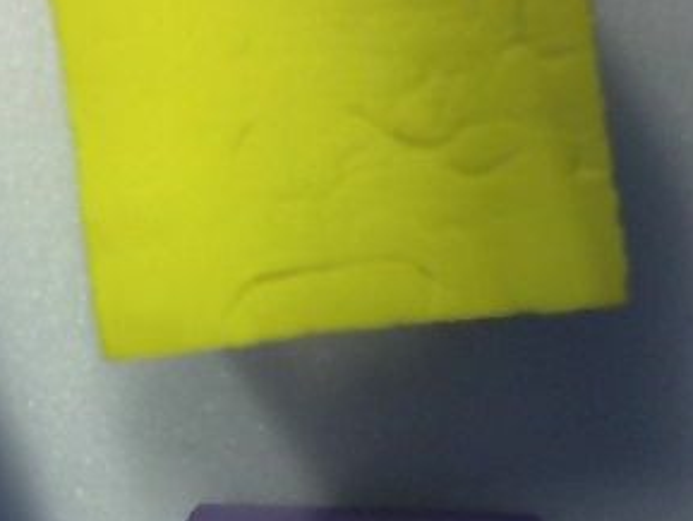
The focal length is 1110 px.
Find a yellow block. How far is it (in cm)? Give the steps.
Pixel: (324, 27)
Edges: (70, 115), (592, 36)
Apparent size = sqrt((592 - 70)^2 + (115 - 36)^2) = 528 px
True size: about 5.9 cm
Distance from the camera = focal length * true size / apparent size = 1110 * 5.9 / 528 = 12.4 cm
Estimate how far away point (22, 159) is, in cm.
19.3
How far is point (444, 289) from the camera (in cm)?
12.6
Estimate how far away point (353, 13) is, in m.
0.122
